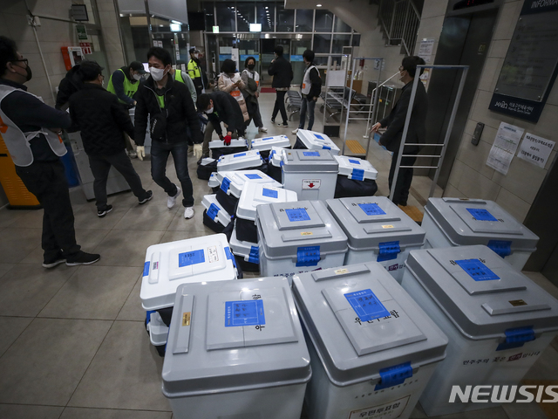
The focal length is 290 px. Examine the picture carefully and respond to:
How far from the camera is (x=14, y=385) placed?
163 cm

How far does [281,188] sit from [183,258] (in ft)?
3.93

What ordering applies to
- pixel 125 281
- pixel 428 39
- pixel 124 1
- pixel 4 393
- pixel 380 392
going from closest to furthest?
pixel 380 392, pixel 4 393, pixel 125 281, pixel 428 39, pixel 124 1

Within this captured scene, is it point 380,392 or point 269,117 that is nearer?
point 380,392

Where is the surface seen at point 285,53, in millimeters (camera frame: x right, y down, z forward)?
(254, -6653, 12395)

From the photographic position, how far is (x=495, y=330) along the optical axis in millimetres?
1253

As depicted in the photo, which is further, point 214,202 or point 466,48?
point 466,48

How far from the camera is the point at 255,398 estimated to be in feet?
3.49

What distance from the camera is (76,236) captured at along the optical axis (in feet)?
9.59

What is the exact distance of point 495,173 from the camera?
2.89 meters

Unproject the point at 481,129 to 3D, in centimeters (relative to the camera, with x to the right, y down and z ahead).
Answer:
(207, -82, 307)

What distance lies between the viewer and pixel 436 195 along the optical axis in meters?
4.09

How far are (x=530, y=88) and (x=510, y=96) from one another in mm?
196

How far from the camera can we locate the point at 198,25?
11.1 m

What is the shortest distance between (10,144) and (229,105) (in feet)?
8.58

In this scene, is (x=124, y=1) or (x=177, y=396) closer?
(x=177, y=396)

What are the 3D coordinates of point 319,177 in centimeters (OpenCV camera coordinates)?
(37, -30, 272)

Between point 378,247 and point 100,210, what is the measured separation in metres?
3.08

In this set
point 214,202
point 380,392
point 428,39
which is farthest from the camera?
point 428,39

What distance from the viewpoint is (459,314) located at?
1270 millimetres

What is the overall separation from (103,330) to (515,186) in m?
3.55

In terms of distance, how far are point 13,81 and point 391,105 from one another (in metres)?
6.14

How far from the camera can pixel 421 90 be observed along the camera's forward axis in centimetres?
303
